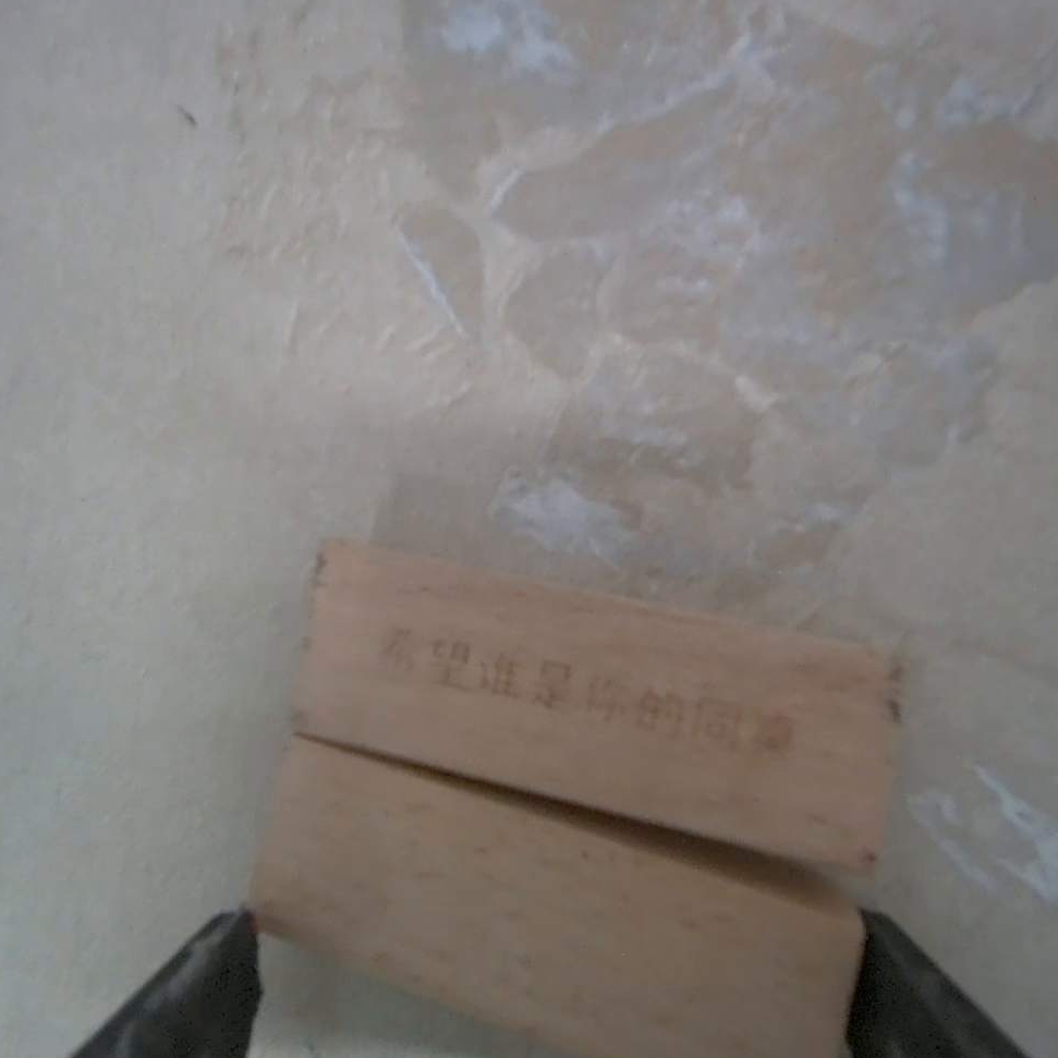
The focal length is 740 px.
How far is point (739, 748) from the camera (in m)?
0.088
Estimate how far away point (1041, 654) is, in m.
0.097
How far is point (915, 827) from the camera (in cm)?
9.8
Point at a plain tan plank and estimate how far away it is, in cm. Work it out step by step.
Position in the image: (666, 955)
Endpoints: (260, 856), (846, 1014)
Span in pixels = √((846 − 260)² + (1014 − 856)²) = 607 px
Actual span ≈ 7.4 cm
Distance = focal length × actual span / span in pixels = 740 × 7.4 / 607 = 9.0 cm
